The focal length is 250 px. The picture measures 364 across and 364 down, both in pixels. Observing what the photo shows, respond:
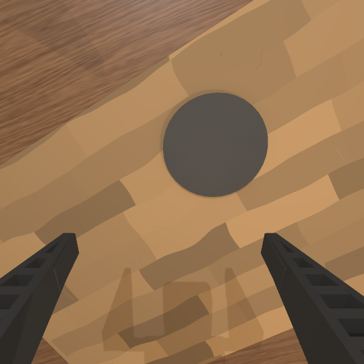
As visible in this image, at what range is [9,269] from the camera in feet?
0.846

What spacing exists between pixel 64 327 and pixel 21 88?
263 mm

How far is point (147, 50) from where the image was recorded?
0.199 meters

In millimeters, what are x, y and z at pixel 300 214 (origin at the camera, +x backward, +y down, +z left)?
(-251, 32, -117)

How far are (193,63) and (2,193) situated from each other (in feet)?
0.698

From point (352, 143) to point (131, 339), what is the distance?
1.036ft

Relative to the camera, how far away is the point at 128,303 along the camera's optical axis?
0.913ft

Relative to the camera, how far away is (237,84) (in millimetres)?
210

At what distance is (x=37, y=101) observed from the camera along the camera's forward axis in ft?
0.681

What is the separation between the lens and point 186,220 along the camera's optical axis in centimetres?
24.8

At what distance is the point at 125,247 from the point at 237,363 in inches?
8.47

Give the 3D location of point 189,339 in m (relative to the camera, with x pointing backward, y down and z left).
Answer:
(-0.299, 0.189, -0.009)

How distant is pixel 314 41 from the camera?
0.202 meters

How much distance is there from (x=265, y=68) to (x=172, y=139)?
9.5 centimetres

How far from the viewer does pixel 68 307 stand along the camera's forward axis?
0.909ft

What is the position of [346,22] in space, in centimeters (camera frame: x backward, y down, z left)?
(-19.9, -12.4, -12.7)

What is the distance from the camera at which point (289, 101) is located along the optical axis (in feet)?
0.708

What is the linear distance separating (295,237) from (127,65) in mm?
227
